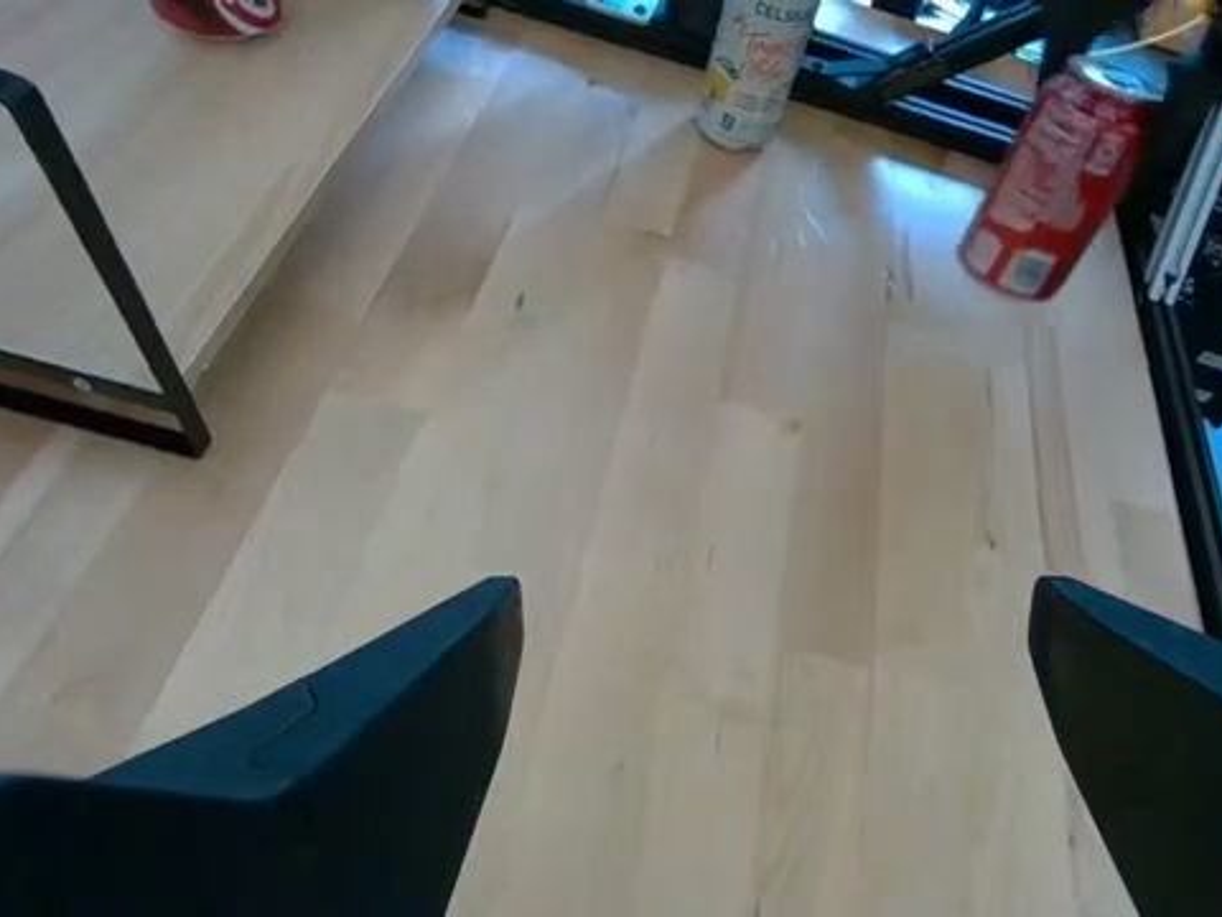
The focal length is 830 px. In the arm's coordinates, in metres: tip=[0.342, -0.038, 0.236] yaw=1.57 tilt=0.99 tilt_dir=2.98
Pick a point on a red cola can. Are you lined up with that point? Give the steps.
Red cola can: pixel (1073, 156)
Going straight down, the gripper lands at: (560, 893)
Error right in the picture ≈ 0.226 m
Error up in the picture ≈ 0.345 m
Picture right, in the arm's axes = (cos(yaw), sin(yaw)) = (cos(1.57), sin(1.57)) = (0.001, 1.000)
Picture up, in the arm's axes = (-sin(yaw), cos(yaw)) = (-1.000, 0.001)
Move = error right × picture right + error up × picture up = 0.226 × (0.001, 1.000) + 0.345 × (-1.000, 0.001) = (-0.345, 0.226) m
Goal = tip + move = (0.342, -0.038) + (-0.345, 0.226) = (-0.003, 0.188) m
Length of the move = √((-0.345)² + 0.226²) = 0.412 m
Lined up (within 0.02 m)? 0.412 ≥ 0.02, so no
